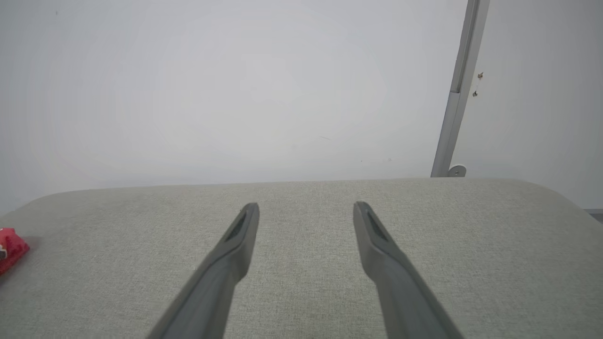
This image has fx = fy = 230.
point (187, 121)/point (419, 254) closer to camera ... point (419, 254)
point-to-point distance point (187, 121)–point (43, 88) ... 33.7 cm
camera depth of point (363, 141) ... 49.7 cm
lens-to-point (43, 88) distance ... 48.8 cm
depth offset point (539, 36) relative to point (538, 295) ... 20.5 cm
